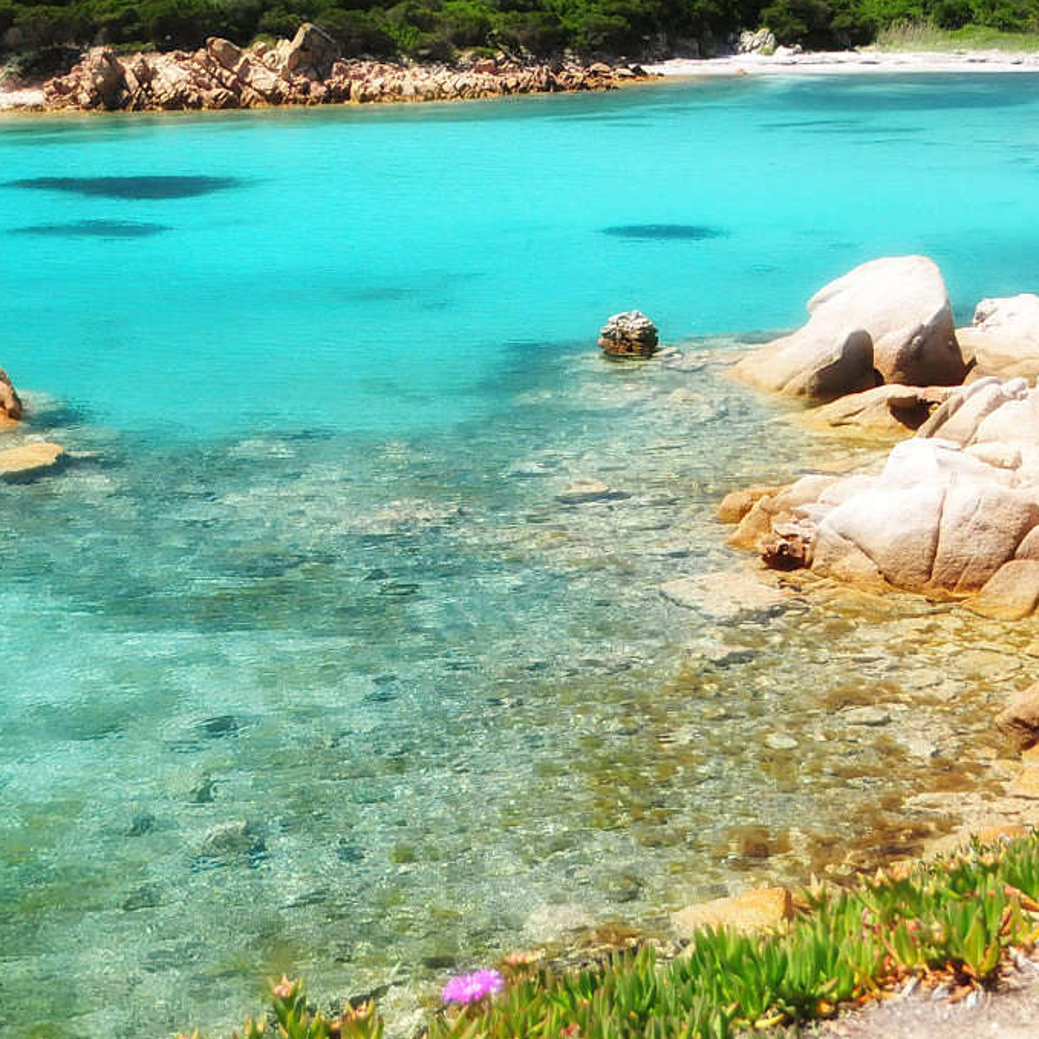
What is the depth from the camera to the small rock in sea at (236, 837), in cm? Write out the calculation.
Edges: (199, 843), (266, 839)
True span across the line of sight ≈ 29.2 cm
Span in pixels = √((266 − 199)² + (843 − 839)²) = 67 px
Focal length ≈ 1530 px
Depth = focal length × true span / span in pixels = 1530 × 29.2 / 67 = 666.8 cm
